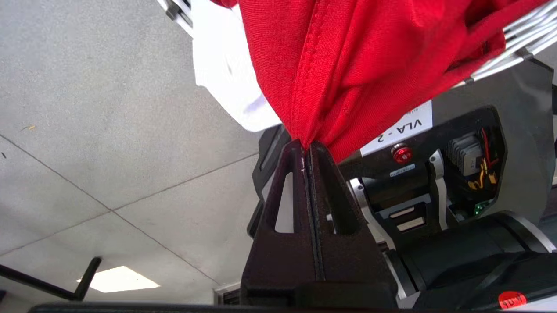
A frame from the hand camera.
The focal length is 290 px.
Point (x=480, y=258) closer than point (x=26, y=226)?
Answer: Yes.
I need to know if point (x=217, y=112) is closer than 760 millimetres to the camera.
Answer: Yes.
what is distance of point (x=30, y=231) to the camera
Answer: Depth: 704 millimetres.
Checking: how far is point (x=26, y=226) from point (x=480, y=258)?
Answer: 912 millimetres
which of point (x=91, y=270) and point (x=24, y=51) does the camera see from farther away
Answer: It's point (x=91, y=270).
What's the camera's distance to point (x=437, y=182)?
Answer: Around 528 millimetres.
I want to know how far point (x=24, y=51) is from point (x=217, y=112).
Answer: Roughly 320 millimetres.
